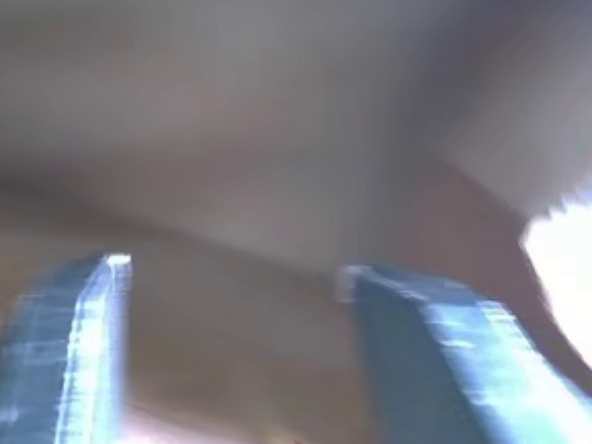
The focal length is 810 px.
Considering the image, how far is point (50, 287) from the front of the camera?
77mm

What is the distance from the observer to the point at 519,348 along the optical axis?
73 millimetres

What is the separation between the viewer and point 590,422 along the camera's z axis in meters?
0.067

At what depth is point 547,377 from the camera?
0.232 ft

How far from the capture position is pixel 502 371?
70mm

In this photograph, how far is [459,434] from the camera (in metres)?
0.068

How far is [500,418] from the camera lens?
0.065m

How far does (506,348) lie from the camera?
72 millimetres
